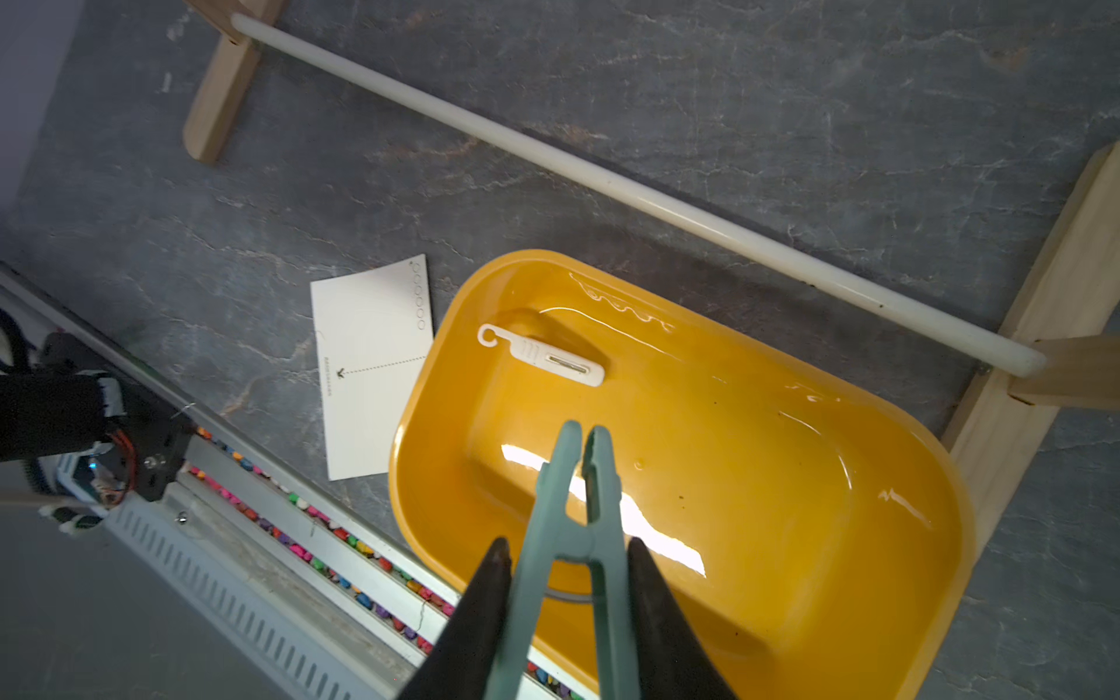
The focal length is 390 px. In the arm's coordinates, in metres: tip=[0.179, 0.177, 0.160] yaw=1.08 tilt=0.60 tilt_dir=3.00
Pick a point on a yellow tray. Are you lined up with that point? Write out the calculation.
Yellow tray: at (393, 473)
Going straight down, the gripper lands at: (565, 564)
Error right in the image: about -0.113 m
Error up in the image: about -0.005 m (measured in the arm's xy plane; from this camera angle, the point appears above the landing spot)
Image right, in the arm's axes = (cos(yaw), sin(yaw)) = (cos(1.08), sin(1.08)) = (0.471, 0.882)
Image up, in the arm's axes = (-sin(yaw), cos(yaw)) = (-0.882, 0.471)
Move = error right * image right + error up * image up = -0.113 * (0.471, 0.882) + (-0.005) * (-0.882, 0.471) = (-0.049, -0.102) m
New position = tip + move = (0.179, 0.177) + (-0.049, -0.102) = (0.130, 0.075) m
Length of the move = sqrt((-0.049)^2 + (-0.102)^2) = 0.113 m
Lined up (within 0.02 m)? 0.113 >= 0.02, so no
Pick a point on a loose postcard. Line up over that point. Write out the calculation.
Loose postcard: at (369, 369)
Going straight down, the gripper lands at: (565, 564)
Error right in the image: about -0.184 m
Error up in the image: about 0.048 m
Image right, in the arm's axes = (cos(yaw), sin(yaw)) = (cos(1.08), sin(1.08)) = (0.471, 0.882)
Image up, in the arm's axes = (-sin(yaw), cos(yaw)) = (-0.882, 0.471)
Move = error right * image right + error up * image up = -0.184 * (0.471, 0.882) + 0.048 * (-0.882, 0.471) = (-0.129, -0.140) m
New position = tip + move = (0.179, 0.177) + (-0.129, -0.140) = (0.050, 0.037) m
Length of the move = sqrt((-0.129)^2 + (-0.140)^2) = 0.190 m
Already lined up (within 0.02 m)? 0.190 >= 0.02, so no
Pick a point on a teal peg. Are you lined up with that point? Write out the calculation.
Teal peg: at (553, 488)
Going straight down, the gripper lands at: (565, 564)
Error right in the image: about -0.002 m
Error up in the image: about 0.017 m
Image right, in the arm's axes = (cos(yaw), sin(yaw)) = (cos(1.08), sin(1.08)) = (0.471, 0.882)
Image up, in the arm's axes = (-sin(yaw), cos(yaw)) = (-0.882, 0.471)
Move = error right * image right + error up * image up = -0.002 * (0.471, 0.882) + 0.017 * (-0.882, 0.471) = (-0.016, 0.006) m
New position = tip + move = (0.179, 0.177) + (-0.016, 0.006) = (0.163, 0.183) m
Length of the move = sqrt((-0.016)^2 + 0.006^2) = 0.017 m
Lined up (within 0.02 m)? 0.017 < 0.02, so yes
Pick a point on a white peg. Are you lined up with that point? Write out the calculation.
White peg: at (546, 358)
Going straight down, the gripper lands at: (565, 564)
Error right in the image: about -0.042 m
Error up in the image: about 0.053 m
Image right, in the arm's axes = (cos(yaw), sin(yaw)) = (cos(1.08), sin(1.08)) = (0.471, 0.882)
Image up, in the arm's axes = (-sin(yaw), cos(yaw)) = (-0.882, 0.471)
Move = error right * image right + error up * image up = -0.042 * (0.471, 0.882) + 0.053 * (-0.882, 0.471) = (-0.067, -0.012) m
New position = tip + move = (0.179, 0.177) + (-0.067, -0.012) = (0.112, 0.165) m
Length of the move = sqrt((-0.067)^2 + (-0.012)^2) = 0.068 m
Lined up (within 0.02 m)? 0.068 >= 0.02, so no
